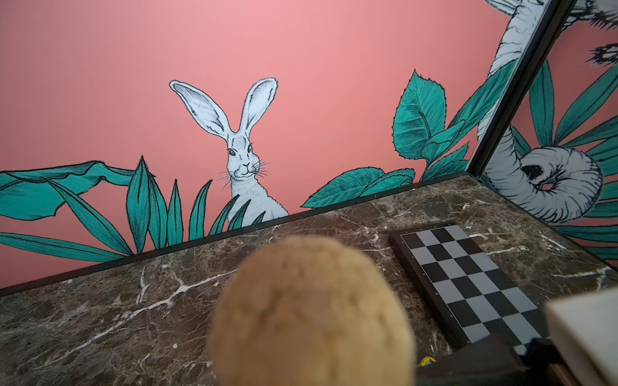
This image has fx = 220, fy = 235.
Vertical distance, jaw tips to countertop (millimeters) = 262
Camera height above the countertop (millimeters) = 360
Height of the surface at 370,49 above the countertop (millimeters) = 305
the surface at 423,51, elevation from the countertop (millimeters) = 295
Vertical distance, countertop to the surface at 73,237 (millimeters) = 55
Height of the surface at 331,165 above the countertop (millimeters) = 89
